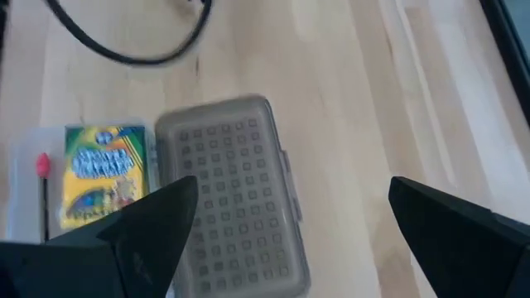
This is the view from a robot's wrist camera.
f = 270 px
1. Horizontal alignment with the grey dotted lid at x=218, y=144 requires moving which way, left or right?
left
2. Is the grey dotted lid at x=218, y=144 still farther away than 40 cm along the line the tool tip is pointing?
no
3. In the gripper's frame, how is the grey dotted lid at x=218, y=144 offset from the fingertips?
left: 6.6 cm, down: 5.2 cm, forward: 20.8 cm
